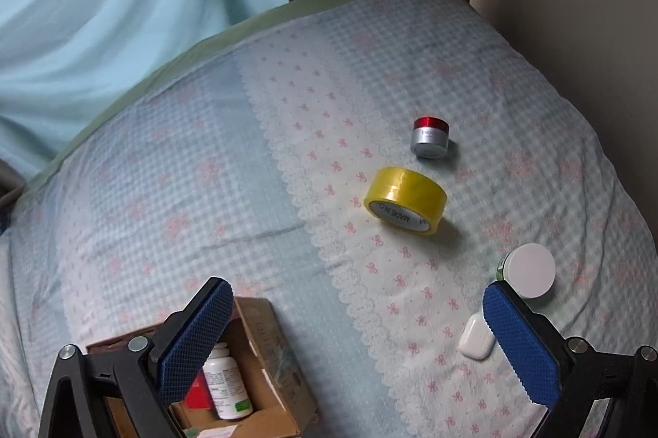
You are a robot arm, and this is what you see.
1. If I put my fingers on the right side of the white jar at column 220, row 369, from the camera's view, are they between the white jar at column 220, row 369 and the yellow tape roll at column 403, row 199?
Yes.
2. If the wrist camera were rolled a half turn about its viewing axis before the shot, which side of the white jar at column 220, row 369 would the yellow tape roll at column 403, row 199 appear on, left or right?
Left.
